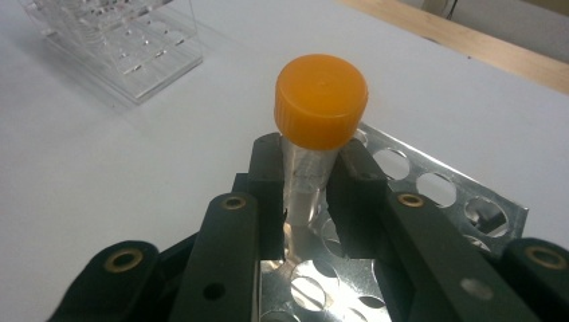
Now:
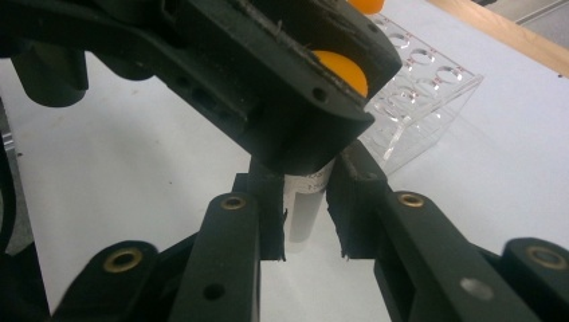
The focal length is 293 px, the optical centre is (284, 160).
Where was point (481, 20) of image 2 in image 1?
out of view
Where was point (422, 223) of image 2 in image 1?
on the gripper
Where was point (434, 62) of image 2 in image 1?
out of view
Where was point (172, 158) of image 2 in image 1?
out of view
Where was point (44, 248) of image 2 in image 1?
out of view
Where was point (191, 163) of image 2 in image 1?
out of view
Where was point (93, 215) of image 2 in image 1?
out of view
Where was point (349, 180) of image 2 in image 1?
on the gripper
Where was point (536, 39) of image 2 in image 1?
out of view
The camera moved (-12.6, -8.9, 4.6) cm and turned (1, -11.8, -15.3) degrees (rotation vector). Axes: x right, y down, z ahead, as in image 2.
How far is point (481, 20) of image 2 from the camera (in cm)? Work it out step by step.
Match in image 1: out of view, so can't triangulate
Depth: about 41.5 cm
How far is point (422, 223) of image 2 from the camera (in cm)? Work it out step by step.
Match in image 1: it moves with the camera, so can't triangulate
Depth: about 6.4 cm
